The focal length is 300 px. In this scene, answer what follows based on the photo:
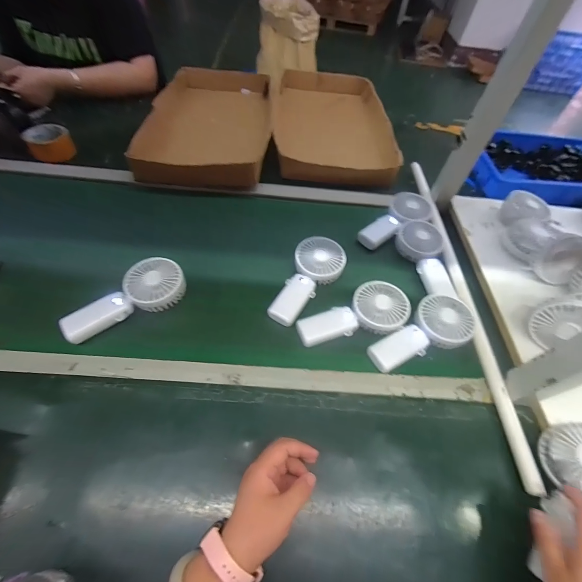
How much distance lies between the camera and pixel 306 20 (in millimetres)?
1479

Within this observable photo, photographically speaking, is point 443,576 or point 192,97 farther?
point 192,97

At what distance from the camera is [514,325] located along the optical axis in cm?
49.2

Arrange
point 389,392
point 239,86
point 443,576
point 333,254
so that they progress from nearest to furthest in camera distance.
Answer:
1. point 443,576
2. point 389,392
3. point 333,254
4. point 239,86

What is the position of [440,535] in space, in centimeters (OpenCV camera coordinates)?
(17.0, 27.8, 34.4)

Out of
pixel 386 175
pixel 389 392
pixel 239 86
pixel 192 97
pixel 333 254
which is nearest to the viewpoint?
pixel 389 392

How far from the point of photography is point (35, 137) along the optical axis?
0.680 metres

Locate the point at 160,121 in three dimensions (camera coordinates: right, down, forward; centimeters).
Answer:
(-32.1, -41.6, 74.4)

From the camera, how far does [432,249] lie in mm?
587

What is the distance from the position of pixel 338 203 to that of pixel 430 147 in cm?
46.8

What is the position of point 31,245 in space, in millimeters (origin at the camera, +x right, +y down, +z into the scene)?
(-517, -91, 604)

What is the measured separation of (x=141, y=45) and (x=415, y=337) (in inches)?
44.97

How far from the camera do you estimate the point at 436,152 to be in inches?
37.00

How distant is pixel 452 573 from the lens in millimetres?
328

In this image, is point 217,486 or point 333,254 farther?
point 333,254

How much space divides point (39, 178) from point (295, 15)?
1467 millimetres

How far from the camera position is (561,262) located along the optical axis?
1.722ft

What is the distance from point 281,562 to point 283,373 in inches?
8.23

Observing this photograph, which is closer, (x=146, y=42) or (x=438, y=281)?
(x=438, y=281)

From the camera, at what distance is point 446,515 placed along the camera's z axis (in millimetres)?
355

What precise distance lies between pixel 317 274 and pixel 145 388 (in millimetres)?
316

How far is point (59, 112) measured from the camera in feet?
2.569

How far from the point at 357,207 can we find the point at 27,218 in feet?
2.157
